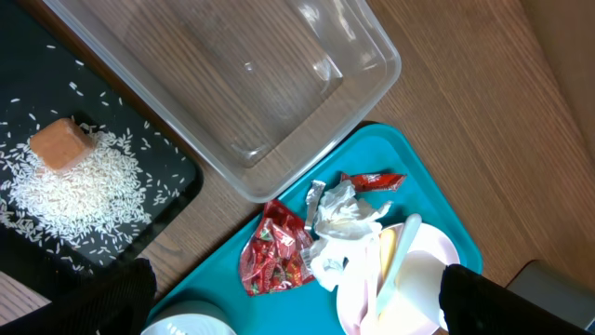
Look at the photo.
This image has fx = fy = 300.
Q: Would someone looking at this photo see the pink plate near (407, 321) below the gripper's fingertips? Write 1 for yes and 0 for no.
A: 1.
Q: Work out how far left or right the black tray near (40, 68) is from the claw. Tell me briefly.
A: Best guess: 0.240 m left.
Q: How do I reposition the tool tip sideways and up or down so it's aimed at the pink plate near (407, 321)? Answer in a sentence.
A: Jog 0.155 m right and 0.309 m down.
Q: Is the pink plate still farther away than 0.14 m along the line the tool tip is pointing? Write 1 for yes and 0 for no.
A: 1
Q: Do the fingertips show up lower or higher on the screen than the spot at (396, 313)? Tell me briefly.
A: In the photo, the fingertips appear higher than the spot at (396, 313).
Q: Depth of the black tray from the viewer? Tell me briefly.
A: Estimated at 0.278 m.
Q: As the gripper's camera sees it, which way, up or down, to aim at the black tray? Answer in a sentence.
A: It has to go up to point at the black tray.
